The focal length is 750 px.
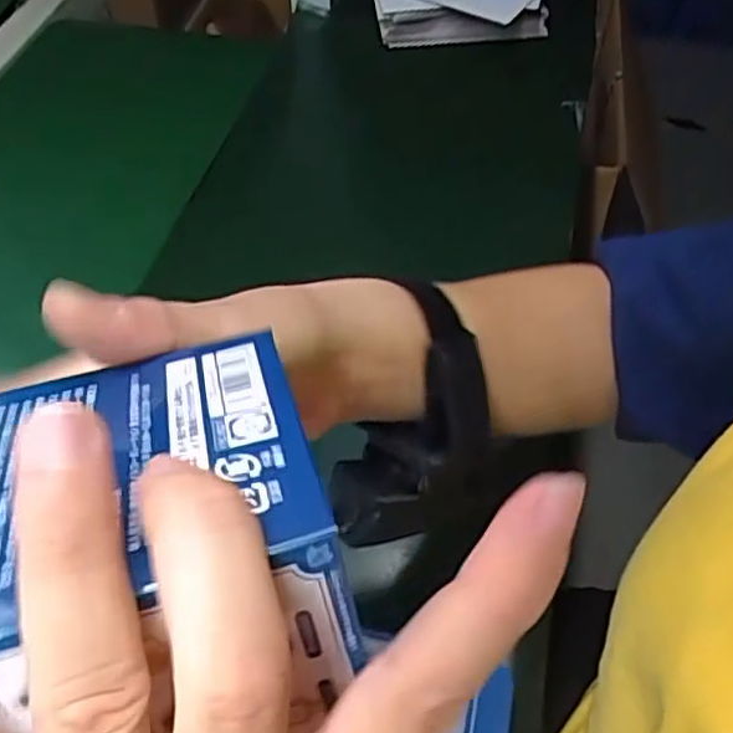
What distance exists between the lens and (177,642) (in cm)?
10.9

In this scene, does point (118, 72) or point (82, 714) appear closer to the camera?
point (82, 714)

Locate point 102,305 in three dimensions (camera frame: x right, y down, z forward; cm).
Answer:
(-6.2, -1.4, 17.8)

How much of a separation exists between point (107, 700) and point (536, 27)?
30.00 inches

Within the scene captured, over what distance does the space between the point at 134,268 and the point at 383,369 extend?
2.424 feet

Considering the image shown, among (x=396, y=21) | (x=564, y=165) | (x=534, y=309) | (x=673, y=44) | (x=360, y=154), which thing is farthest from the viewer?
(x=673, y=44)

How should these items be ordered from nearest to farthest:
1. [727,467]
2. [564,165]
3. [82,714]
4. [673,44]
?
[82,714], [727,467], [564,165], [673,44]

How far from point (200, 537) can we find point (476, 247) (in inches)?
32.99

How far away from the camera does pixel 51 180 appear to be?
0.820 meters

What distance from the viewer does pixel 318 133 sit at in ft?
2.550

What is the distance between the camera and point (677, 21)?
73.84 inches

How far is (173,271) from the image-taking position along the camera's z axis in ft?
2.633

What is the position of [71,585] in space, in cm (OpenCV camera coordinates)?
(-4.5, 3.3, 11.2)

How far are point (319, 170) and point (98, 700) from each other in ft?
2.413

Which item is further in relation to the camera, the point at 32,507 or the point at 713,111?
the point at 713,111

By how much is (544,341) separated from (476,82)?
496 millimetres

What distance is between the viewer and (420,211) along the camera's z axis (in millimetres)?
853

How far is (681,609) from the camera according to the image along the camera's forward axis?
0.245 metres

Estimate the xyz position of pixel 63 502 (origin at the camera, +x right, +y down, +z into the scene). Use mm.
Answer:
(-46, 21, 112)

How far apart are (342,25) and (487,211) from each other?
0.257 meters

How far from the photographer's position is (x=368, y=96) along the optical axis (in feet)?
2.524

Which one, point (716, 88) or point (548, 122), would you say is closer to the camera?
point (548, 122)

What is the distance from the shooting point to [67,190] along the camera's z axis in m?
0.842
